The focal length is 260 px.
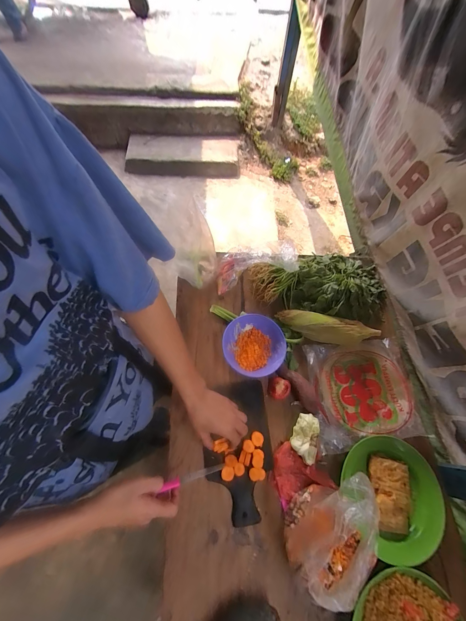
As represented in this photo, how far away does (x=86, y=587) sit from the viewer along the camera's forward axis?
44.70 inches

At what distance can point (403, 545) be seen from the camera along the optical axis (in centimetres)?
52.0

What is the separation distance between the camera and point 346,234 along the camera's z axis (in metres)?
2.111

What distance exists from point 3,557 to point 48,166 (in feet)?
1.426

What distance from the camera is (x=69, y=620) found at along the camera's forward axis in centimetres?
110.4

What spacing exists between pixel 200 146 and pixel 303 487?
2.481 meters

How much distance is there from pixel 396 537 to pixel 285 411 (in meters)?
0.325

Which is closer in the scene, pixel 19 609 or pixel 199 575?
pixel 199 575

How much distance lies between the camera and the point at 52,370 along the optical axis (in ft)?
0.741

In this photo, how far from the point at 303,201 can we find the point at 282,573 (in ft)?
7.864

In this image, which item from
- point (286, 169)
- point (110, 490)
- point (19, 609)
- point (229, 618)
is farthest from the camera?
point (286, 169)

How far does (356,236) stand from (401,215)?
0.918 feet

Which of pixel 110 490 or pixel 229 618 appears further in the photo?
pixel 229 618

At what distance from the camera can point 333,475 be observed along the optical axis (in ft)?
1.939

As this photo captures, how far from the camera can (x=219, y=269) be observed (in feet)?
2.318

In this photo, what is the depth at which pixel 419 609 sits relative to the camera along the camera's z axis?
468 millimetres

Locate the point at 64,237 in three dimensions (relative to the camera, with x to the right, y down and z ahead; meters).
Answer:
(-0.159, -0.069, 0.246)

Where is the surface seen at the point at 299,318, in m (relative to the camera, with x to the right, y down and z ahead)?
(0.165, 0.020, 0.648)

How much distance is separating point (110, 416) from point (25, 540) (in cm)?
16.4

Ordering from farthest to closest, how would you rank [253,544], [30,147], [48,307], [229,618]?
[253,544], [229,618], [48,307], [30,147]

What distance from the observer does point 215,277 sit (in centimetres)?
69.4

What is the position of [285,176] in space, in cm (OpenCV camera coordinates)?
(45.8, -116.8, 225.9)
